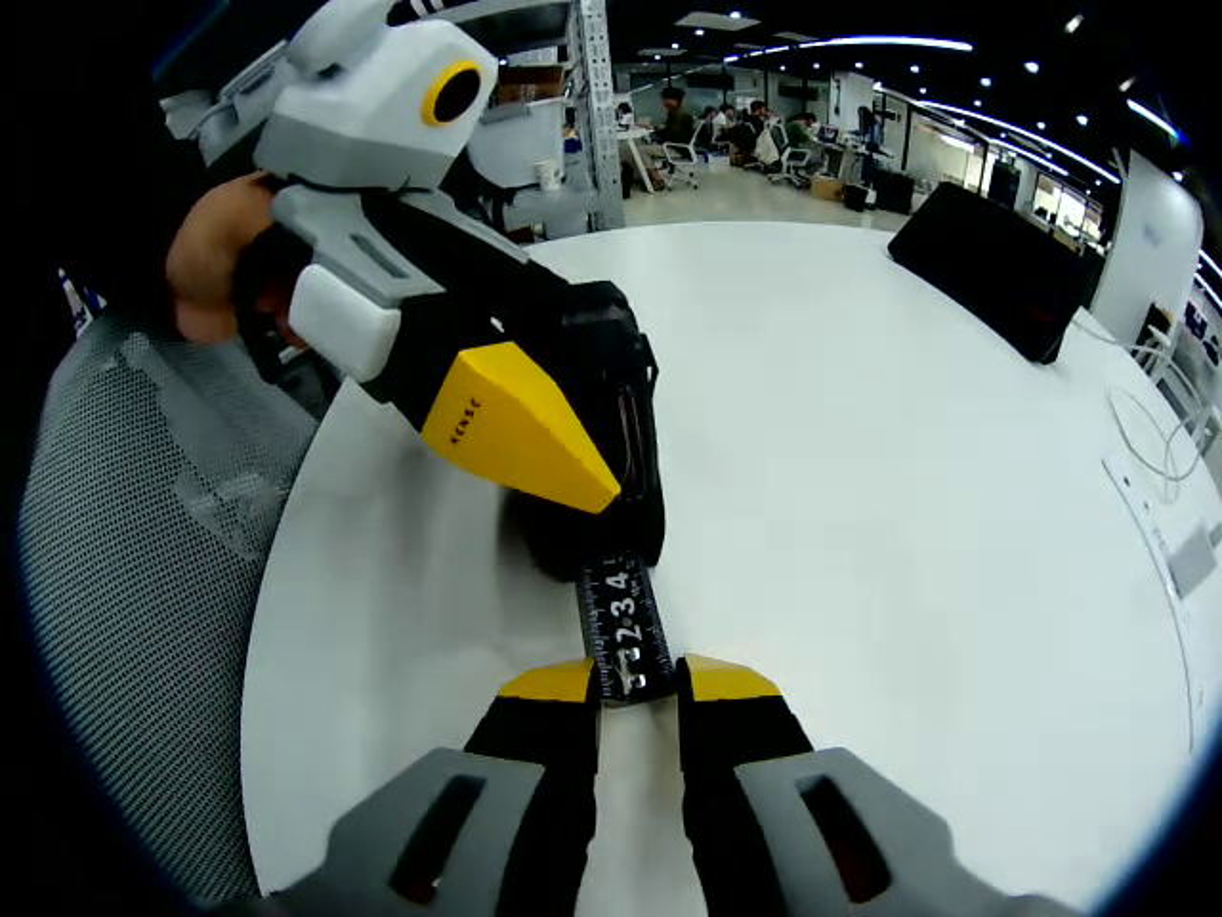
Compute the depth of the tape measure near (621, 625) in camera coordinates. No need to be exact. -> 12 cm
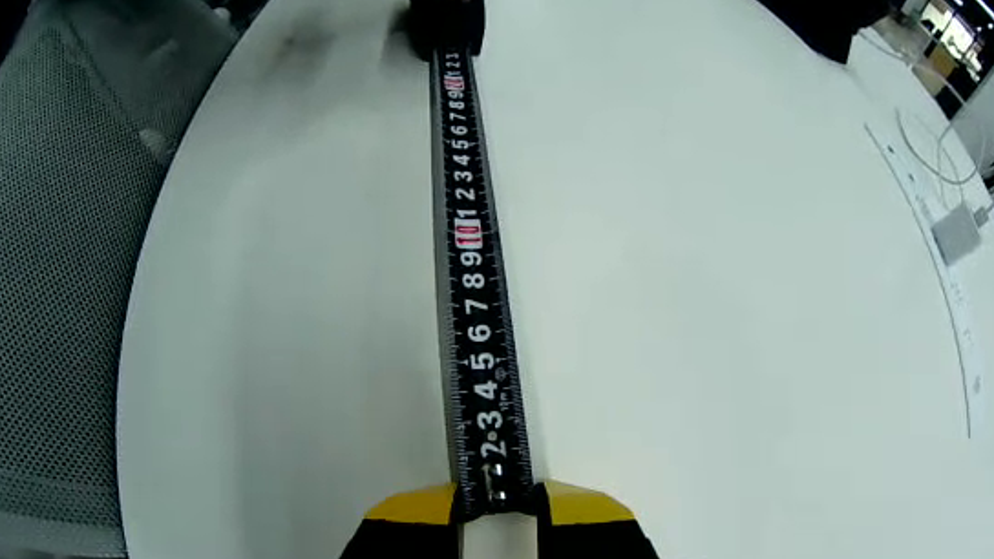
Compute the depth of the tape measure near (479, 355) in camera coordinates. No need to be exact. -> 13 cm
